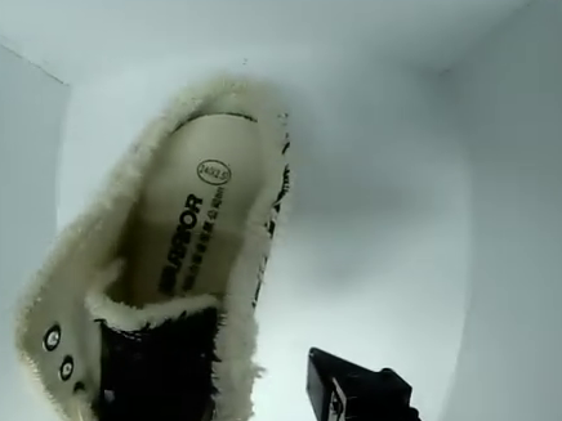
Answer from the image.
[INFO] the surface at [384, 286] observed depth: 6.0 inches
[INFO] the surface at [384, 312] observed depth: 5.9 inches
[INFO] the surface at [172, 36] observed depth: 5.4 inches
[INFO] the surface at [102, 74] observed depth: 5.9 inches
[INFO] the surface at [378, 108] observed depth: 6.3 inches
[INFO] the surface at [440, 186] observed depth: 6.2 inches
